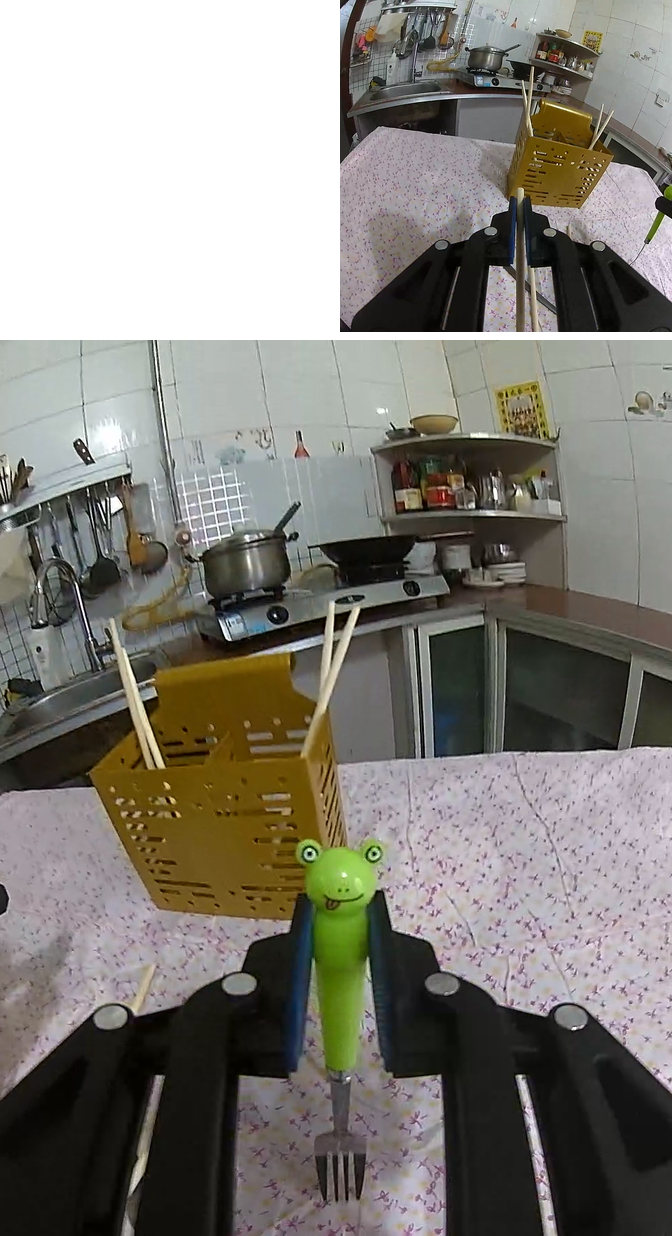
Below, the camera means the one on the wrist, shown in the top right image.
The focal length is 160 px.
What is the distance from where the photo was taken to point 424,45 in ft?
2.411

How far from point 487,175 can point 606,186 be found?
0.315 metres

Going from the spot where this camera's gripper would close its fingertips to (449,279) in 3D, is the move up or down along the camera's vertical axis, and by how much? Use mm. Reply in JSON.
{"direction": "down", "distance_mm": 17}

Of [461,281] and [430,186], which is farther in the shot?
[430,186]

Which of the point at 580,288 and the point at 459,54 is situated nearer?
the point at 580,288

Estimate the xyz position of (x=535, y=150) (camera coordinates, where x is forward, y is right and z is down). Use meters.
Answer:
(0.211, 0.041, -0.022)

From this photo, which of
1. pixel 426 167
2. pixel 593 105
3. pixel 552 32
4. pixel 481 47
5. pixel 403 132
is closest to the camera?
pixel 426 167

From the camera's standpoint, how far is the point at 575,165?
0.740ft

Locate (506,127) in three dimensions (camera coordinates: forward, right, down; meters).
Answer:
(1.197, 0.001, -0.298)

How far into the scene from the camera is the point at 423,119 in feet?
2.567

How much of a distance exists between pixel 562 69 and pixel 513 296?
1.993 m

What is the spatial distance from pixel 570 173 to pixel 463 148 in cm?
24.9

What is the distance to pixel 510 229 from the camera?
0.079m

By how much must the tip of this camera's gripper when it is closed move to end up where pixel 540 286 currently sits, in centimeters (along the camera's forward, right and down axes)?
(2.8, 3.0, 12.7)

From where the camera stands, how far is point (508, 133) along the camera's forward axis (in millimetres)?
1251

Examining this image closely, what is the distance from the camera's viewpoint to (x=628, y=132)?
3.468 ft

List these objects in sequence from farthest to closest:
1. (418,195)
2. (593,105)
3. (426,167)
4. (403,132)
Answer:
(593,105) > (403,132) > (426,167) > (418,195)

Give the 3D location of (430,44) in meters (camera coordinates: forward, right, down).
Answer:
(0.755, -0.547, -0.826)

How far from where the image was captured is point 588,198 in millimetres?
316

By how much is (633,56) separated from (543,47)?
1019mm

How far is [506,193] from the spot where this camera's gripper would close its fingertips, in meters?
0.155

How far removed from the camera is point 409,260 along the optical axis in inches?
5.82

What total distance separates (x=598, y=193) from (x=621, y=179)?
6.31 inches

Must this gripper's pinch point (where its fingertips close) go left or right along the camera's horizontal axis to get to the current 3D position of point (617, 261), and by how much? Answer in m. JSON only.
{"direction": "right", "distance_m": 0.036}

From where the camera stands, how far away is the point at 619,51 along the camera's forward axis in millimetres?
1027

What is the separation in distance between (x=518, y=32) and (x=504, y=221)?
1739 mm

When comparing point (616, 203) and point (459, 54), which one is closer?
point (616, 203)
